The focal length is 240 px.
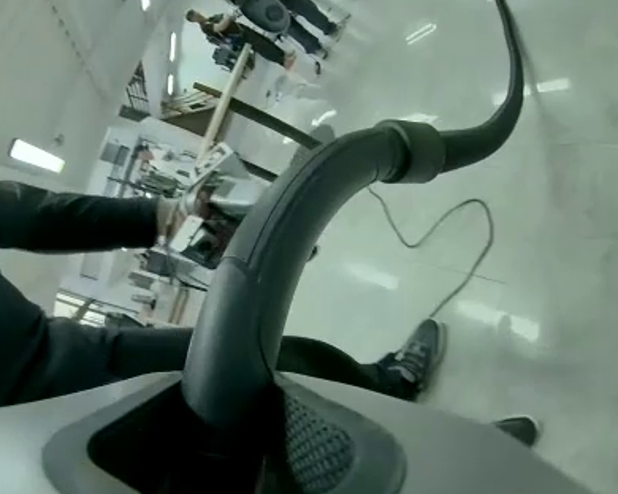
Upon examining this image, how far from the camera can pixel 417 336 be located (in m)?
0.704

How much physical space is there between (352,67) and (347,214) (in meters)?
1.238

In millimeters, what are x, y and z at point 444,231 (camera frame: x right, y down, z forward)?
(454, -50, 812)

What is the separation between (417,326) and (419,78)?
111.0cm

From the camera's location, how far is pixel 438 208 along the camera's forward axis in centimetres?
85.8

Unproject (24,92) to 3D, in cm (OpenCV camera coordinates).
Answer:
(-275.2, -176.3, 108.1)

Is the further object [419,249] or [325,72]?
[325,72]

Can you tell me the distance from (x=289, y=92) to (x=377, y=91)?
182.5 cm

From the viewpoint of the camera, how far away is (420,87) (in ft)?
3.462

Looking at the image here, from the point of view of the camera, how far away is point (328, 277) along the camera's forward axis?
1.210 metres

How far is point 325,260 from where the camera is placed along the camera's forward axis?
4.169 feet

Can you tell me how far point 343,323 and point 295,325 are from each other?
33.6cm

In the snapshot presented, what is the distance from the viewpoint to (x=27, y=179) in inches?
58.94

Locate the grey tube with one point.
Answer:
(309, 211)

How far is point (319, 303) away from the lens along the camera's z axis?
3.909 ft

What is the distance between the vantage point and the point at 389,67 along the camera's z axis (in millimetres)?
1283

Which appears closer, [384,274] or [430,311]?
[430,311]

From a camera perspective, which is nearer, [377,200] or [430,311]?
[430,311]
